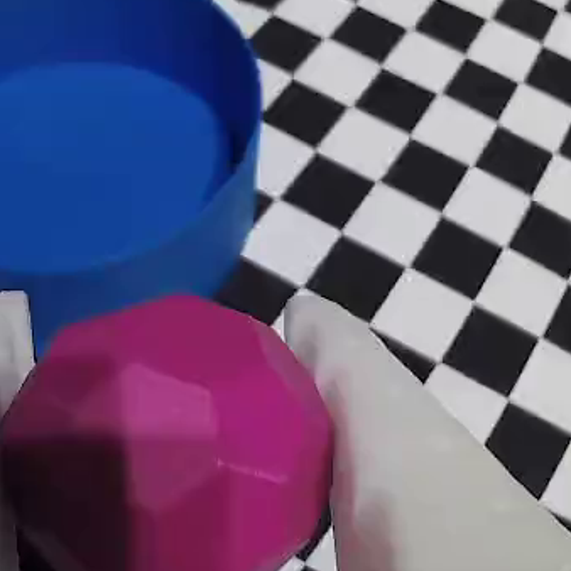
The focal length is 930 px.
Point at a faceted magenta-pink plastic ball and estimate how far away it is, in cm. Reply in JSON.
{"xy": [168, 431], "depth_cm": 8.0}
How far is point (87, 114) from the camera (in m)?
0.27
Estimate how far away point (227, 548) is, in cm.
7.9
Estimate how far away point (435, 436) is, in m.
0.08
